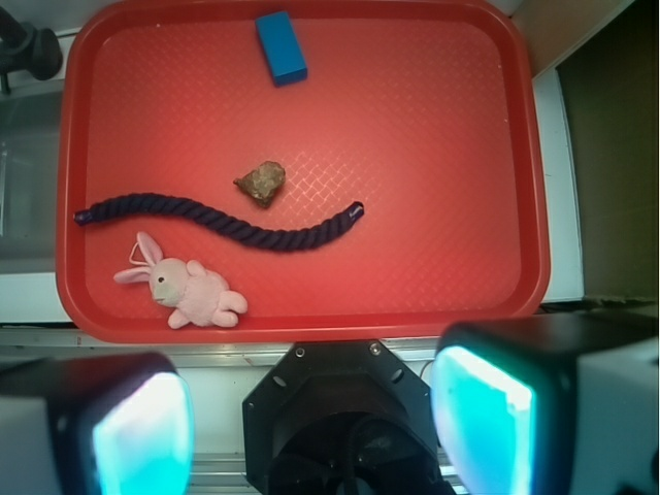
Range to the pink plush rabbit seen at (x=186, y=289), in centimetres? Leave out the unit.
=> 26.5
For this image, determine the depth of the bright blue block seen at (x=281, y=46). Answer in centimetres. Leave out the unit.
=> 29.4
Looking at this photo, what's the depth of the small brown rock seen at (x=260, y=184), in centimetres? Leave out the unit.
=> 27.2
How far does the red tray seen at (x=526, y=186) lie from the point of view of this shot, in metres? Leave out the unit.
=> 0.290
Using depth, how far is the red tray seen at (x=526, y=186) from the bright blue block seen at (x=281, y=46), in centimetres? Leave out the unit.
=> 24.9
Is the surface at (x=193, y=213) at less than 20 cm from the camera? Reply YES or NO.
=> NO
